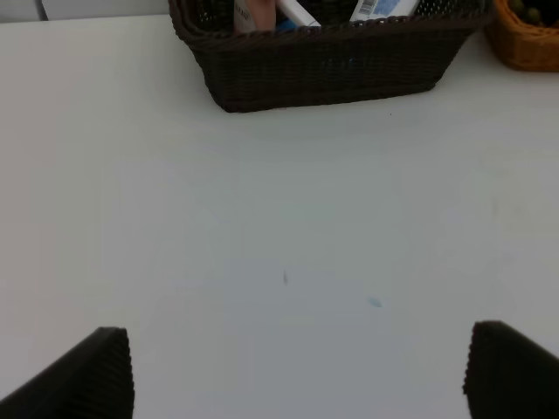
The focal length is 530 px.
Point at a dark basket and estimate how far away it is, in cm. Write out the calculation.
Location: (327, 61)
Edges: (194, 56), (454, 56)
Span in pixels = 454 - 194 = 260 px
True span ≈ 24.1 cm
Depth = focal length * true span / span in pixels = 530 * 24.1 / 260 = 49.1 cm
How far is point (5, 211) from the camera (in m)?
0.45
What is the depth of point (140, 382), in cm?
36.5
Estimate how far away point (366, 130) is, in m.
0.53
